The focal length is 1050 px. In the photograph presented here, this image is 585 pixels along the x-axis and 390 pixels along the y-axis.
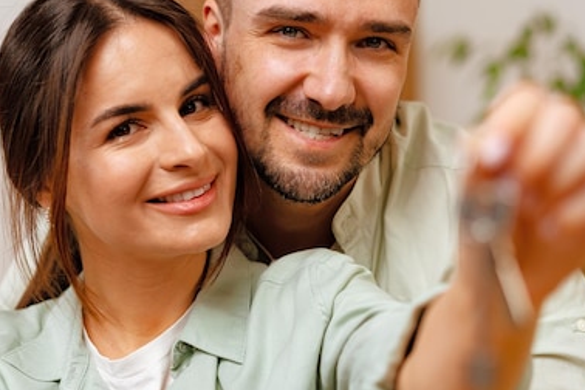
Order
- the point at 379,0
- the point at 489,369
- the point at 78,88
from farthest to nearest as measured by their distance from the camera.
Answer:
the point at 379,0 → the point at 78,88 → the point at 489,369

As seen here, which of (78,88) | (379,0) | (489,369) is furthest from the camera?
(379,0)

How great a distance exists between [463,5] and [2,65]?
2.09m

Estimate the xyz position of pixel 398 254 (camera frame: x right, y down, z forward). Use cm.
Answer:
(14, 8, 137)

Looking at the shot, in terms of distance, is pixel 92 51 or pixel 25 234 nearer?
pixel 92 51

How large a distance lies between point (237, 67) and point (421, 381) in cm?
70

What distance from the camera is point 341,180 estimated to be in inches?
53.1

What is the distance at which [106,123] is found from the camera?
1.09m

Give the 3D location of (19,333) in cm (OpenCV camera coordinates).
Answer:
(-31, 16, 118)

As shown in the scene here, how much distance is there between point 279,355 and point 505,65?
194 centimetres

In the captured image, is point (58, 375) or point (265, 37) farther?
point (265, 37)

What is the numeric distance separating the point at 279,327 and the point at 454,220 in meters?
0.36

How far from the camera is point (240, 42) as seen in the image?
137 cm

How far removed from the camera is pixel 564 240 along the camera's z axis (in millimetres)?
609

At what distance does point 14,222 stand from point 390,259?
482 mm

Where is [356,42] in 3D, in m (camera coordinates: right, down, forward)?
(0.08, -0.20, 1.34)

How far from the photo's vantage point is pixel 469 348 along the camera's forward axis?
2.31ft

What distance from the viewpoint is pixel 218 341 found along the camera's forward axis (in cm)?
111

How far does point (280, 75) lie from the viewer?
52.2 inches

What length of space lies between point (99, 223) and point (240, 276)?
0.18 m

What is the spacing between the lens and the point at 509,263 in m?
0.64

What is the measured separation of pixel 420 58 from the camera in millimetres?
2992

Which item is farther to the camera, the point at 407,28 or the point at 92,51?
the point at 407,28
